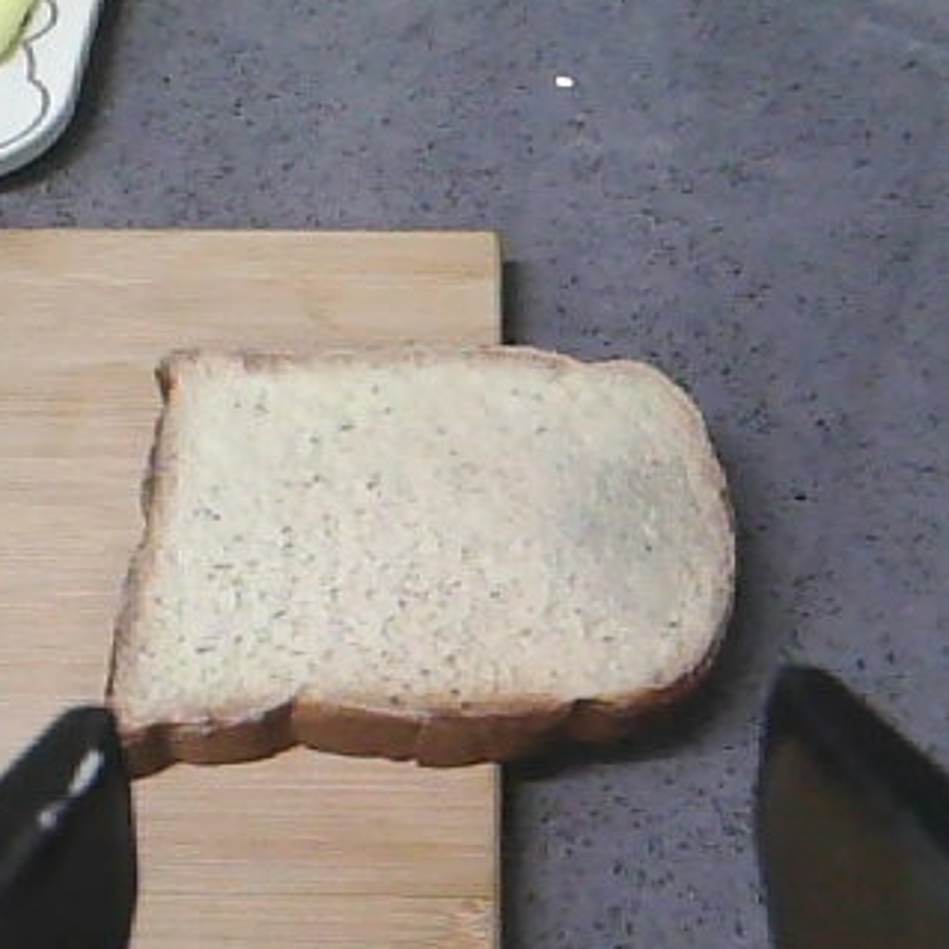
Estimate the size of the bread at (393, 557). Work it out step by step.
Actual size ≈ 13.6 cm
Edges: (132, 564), (732, 550)
Size in pixels = sqrt((732 - 132)^2 + (564 - 550)^2) = 600 px
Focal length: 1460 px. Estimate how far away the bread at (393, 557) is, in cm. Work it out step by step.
Depth = focal length * actual size / size in pixels = 1460 * 13.6 / 600 = 33.1 cm
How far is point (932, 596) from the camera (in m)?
0.36
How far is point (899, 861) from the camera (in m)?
0.08
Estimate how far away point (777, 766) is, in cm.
10.6
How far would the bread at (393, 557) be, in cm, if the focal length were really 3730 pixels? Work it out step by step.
Depth = focal length * actual size / size in pixels = 3730 * 13.6 / 600 = 84.5 cm
